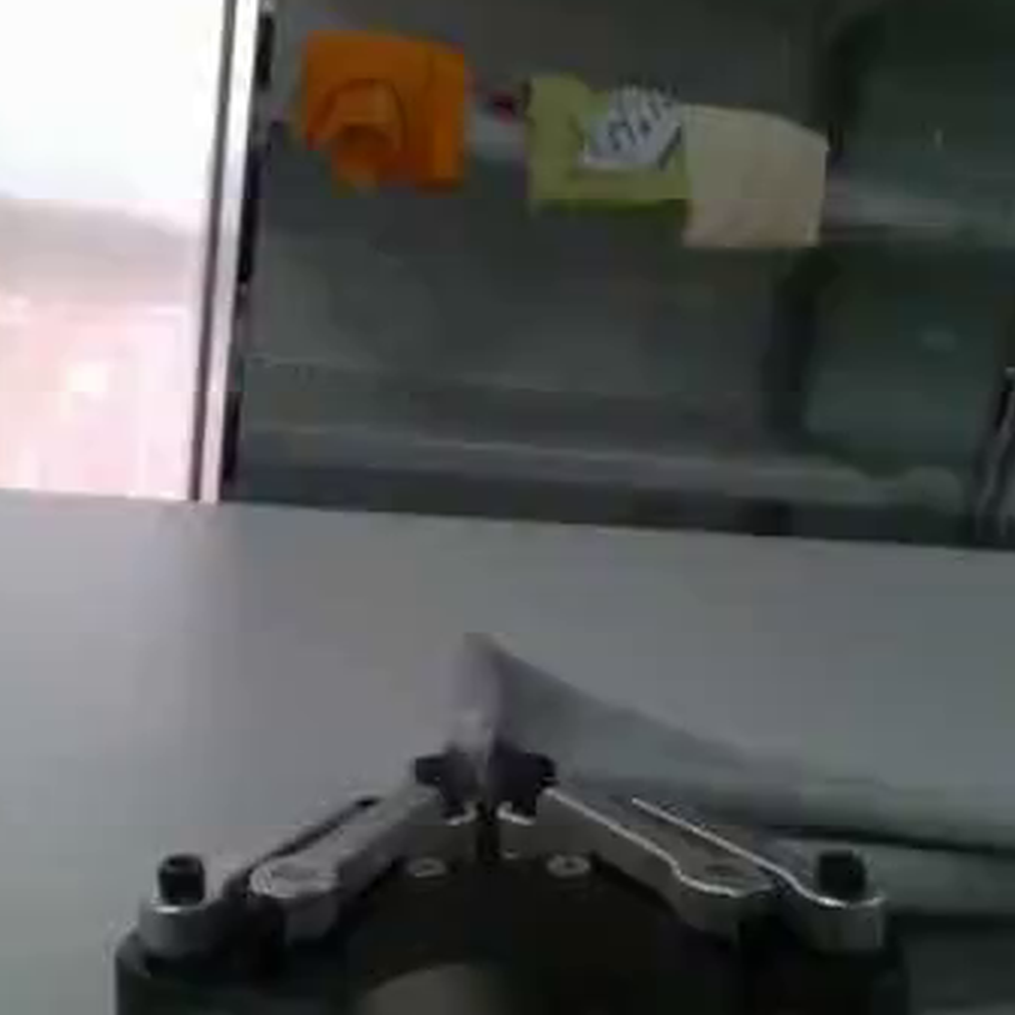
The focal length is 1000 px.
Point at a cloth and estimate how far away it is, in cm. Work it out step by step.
Location: (387, 82)
Edges: (299, 111), (465, 111)
Size in the image = 465 - 299 = 166 px
Physical size ≈ 17.7 cm
Distance from the camera = focal length · physical size / size in the image = 1000 · 17.7 / 166 = 106.6 cm
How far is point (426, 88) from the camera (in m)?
1.049
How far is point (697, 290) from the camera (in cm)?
159.0
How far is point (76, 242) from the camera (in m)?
1.541
